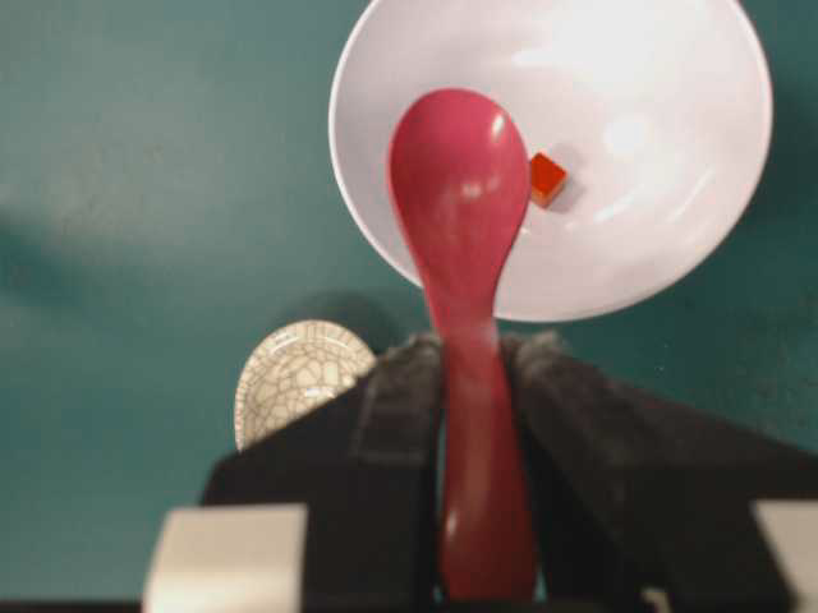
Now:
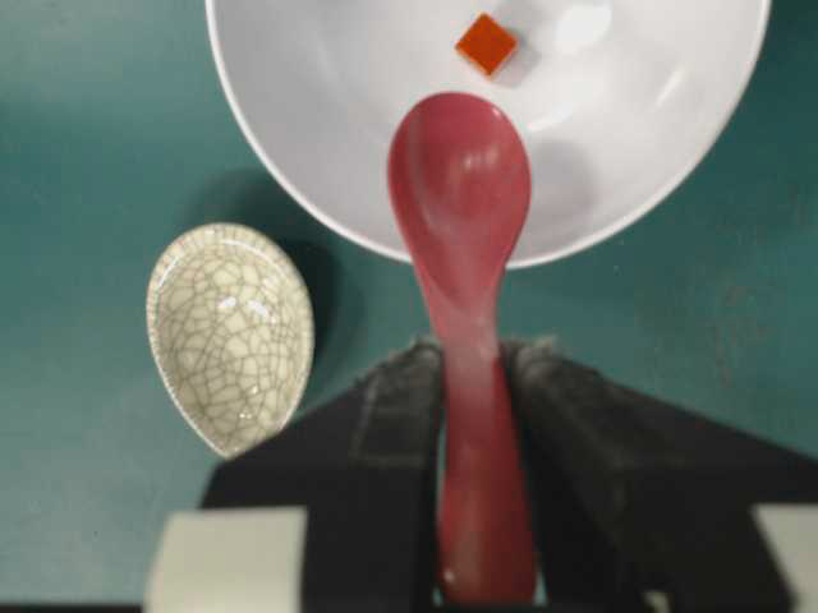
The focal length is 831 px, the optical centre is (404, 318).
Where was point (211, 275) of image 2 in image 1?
[295, 374]
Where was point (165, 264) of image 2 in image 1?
[258, 357]
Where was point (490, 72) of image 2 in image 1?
[545, 194]
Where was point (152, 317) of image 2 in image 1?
[240, 406]
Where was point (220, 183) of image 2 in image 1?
[306, 302]
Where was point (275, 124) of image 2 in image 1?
[375, 214]
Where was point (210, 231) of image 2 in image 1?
[301, 326]
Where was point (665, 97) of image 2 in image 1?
[695, 195]
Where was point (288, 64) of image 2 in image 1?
[383, 179]
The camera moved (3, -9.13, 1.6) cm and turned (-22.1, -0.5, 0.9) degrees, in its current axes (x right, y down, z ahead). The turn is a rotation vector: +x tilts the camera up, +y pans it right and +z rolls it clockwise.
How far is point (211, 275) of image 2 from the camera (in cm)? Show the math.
In image 1: (295, 374)
Lens distortion: small
Without the rotation = (295, 374) rotated by (22.1, 0.5, -0.9) degrees = (295, 46)
Parallax in y = 46 - 275 = -229 px
Pixels from centre = 46 - 318 = -272 px
Depth = (focal length * move down - pixels from centre * move ahead) / parallax = (831 * (-9.13) - (-272) * 1.6) / (-229) = (-7587.03 - (-435.2)) / (-229) = -7151.83 / (-229) = 31.2 cm
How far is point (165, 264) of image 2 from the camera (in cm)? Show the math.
In image 1: (258, 357)
Lens distortion: small
Without the rotation = (258, 357) rotated by (22.1, 0.5, -0.9) degrees = (255, 28)
Parallax in y = 28 - 264 = -236 px
Pixels from centre = 28 - 318 = -290 px
Depth = (focal length * move down - pixels from centre * move ahead) / parallax = (831 * (-9.13) - (-290) * 1.6) / (-236) = (-7587.03 - (-464)) / (-236) = -7123.03 / (-236) = 30.2 cm
